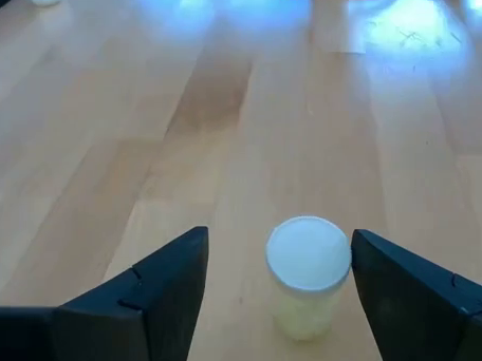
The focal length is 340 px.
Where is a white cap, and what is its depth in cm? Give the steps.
Position in the image: (307, 246)
Endpoints: (266, 254), (350, 254)
Size in pixels = 350 - 266 = 84 px
Real size ≈ 2.6 cm
Distance = focal length · real size / size in pixels = 340 · 2.6 / 84 = 10.5 cm
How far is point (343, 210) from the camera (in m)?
0.189
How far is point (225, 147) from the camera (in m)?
0.224
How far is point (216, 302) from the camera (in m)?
0.159
